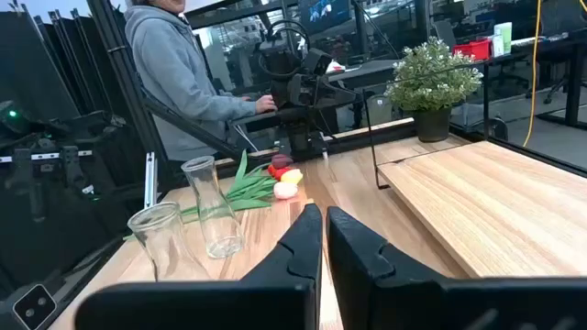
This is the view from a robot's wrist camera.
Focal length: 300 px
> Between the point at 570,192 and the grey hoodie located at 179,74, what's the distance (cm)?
roughly 88.5 cm
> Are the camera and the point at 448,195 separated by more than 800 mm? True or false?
False
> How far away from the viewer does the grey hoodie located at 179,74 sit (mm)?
It's about 856 mm away.
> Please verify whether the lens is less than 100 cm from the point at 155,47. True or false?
True
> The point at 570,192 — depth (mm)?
It's about 311 mm away.
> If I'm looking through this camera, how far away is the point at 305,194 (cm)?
Approximately 53.6 cm.
